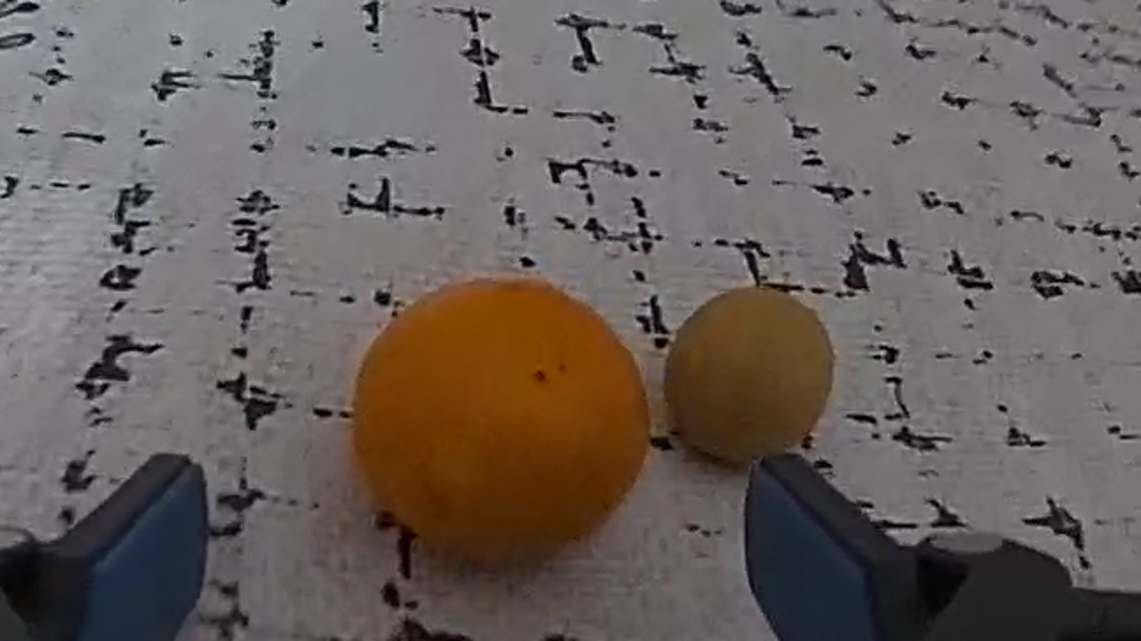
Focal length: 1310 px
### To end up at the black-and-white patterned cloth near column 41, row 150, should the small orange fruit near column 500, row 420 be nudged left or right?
left

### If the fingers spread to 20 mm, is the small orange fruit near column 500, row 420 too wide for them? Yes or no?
yes

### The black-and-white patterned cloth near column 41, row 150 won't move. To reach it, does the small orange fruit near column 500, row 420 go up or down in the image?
up

